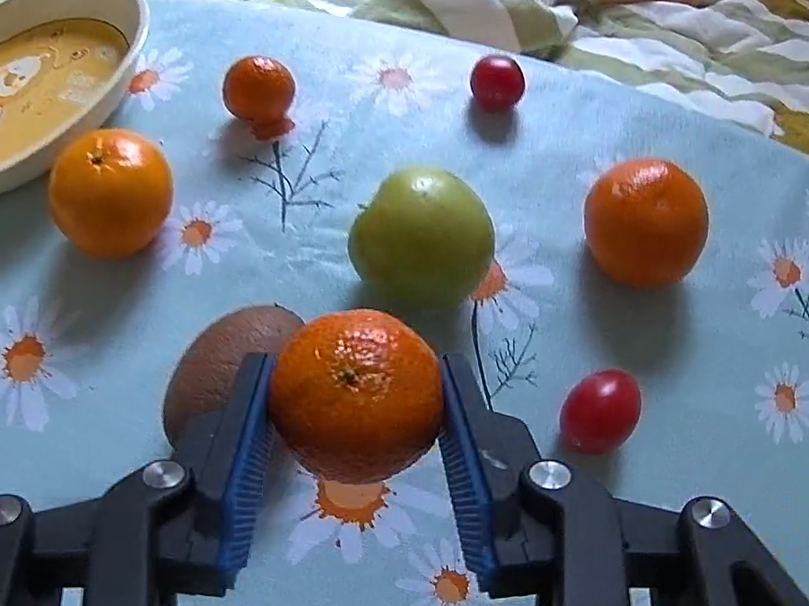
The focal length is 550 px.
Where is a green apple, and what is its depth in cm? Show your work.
Position in the image: (421, 241)
Edges: (385, 296), (466, 184)
Apparent size = sqrt((466 - 385)**2 + (296 - 184)**2) = 138 px
Actual size ~ 5.2 cm
Depth = focal length * actual size / apparent size = 550 * 5.2 / 138 = 20.7 cm
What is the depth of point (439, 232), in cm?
19.4
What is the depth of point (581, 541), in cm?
6.2
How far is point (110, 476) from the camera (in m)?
0.19
